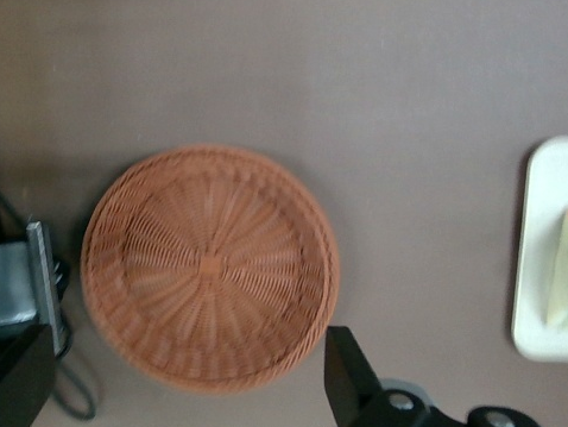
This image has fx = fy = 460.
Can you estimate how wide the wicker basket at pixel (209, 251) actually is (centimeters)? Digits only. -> 28.8
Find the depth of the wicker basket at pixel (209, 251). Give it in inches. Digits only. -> 21.6
